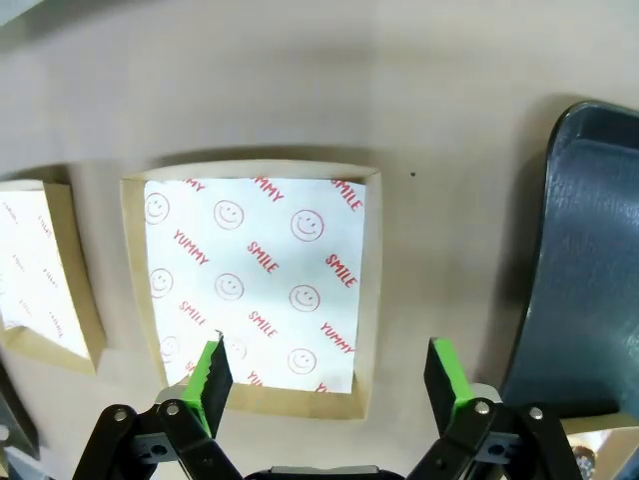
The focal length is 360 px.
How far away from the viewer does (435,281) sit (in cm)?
19.6

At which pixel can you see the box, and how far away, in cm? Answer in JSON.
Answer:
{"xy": [261, 281], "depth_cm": 20.9}

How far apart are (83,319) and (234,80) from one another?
0.19m

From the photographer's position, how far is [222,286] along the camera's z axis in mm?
213

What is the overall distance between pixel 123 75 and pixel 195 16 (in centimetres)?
5.7

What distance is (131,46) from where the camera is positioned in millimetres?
172

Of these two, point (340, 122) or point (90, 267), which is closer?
point (340, 122)

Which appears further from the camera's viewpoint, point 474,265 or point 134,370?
point 134,370

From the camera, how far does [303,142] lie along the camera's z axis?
181mm

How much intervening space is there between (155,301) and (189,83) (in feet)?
0.42

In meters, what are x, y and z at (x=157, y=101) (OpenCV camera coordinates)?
(-0.094, -0.084, 0.181)

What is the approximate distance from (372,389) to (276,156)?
0.519 feet

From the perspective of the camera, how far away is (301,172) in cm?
18.2

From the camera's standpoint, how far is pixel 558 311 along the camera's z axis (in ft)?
0.61

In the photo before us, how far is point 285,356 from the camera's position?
22.3 cm

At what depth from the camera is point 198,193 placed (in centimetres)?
19.3

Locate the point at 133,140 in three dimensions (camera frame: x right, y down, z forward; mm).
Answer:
(-112, -64, 190)

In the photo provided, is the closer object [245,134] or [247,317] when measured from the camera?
[245,134]
